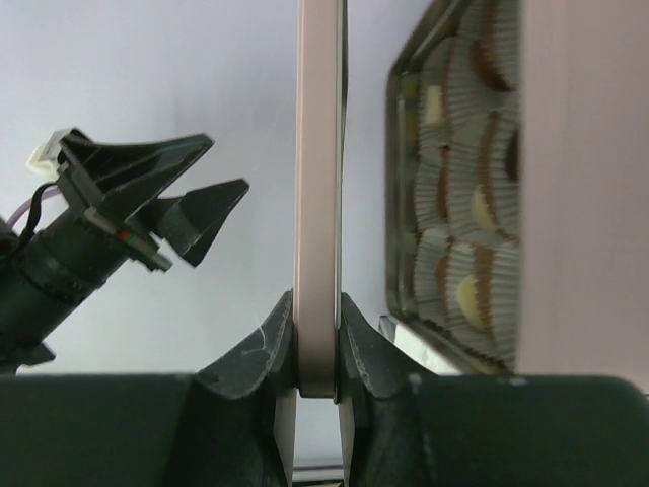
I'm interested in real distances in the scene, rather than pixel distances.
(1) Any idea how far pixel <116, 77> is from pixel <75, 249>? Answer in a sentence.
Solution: Taking depth into account, pixel <116, 77> and pixel <75, 249> are 22.4 cm apart.
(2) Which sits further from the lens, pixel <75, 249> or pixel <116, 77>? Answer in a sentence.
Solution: Seen from the camera, of pixel <116, 77> and pixel <75, 249> the further one is pixel <116, 77>.
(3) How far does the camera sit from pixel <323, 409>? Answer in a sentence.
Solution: Pixel <323, 409> lies at roughly 62.0 cm from the camera.
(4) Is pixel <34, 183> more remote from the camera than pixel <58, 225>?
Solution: Yes
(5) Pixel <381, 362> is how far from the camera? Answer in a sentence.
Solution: The z-distance from the camera to pixel <381, 362> is 8.1 cm.
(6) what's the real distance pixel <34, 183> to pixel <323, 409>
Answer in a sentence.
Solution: Taking depth into account, pixel <34, 183> and pixel <323, 409> are 49.6 cm apart.
